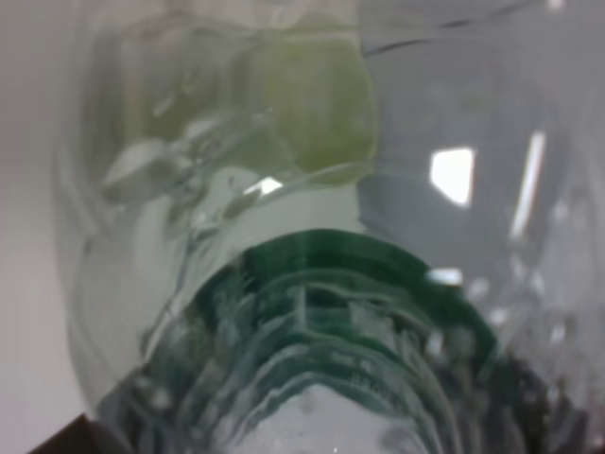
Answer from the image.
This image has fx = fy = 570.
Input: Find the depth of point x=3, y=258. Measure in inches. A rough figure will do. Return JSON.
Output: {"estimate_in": 9}
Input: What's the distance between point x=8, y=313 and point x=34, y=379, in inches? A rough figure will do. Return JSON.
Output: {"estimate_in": 1}
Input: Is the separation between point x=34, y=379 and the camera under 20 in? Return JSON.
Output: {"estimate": true}
